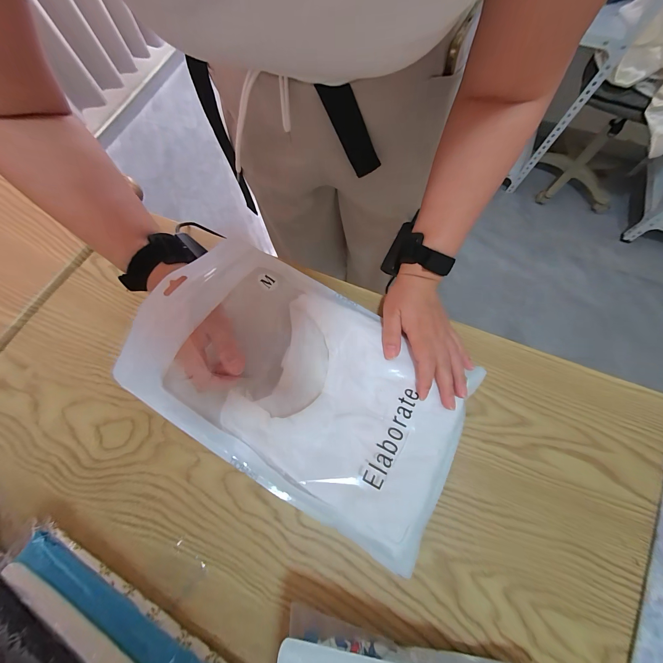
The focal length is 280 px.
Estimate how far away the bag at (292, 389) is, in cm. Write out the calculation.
Edges: (145, 299), (441, 494)
True size: about 36.2 cm
Size in pixels = sqrt((441 - 145)^2 + (494 - 299)^2) = 354 px
Distance = focal length * true size / size in pixels = 280 * 36.2 / 354 = 28.6 cm
